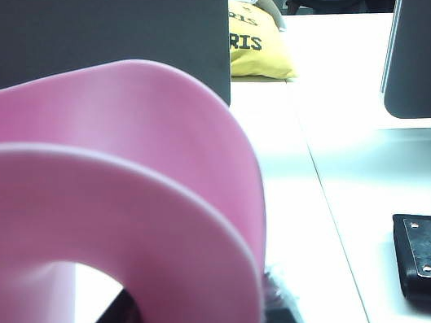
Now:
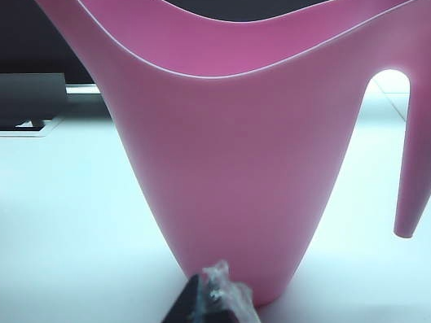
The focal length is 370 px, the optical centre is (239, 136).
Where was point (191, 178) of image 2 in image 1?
out of view
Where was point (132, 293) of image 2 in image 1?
out of view
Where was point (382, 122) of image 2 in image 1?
[291, 179]
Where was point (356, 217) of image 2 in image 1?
out of view
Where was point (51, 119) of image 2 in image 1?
out of view
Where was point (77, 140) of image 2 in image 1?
out of view
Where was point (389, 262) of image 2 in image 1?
out of view
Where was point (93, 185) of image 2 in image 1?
out of view
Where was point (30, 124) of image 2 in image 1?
out of view
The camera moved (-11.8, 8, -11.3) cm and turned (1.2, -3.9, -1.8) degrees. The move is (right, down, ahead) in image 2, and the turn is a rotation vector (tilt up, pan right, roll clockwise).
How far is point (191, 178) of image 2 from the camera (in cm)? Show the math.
In image 1: out of view, so can't triangulate
Depth: about 19.6 cm
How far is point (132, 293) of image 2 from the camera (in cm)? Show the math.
In image 1: out of view, so can't triangulate
Depth: about 28.3 cm
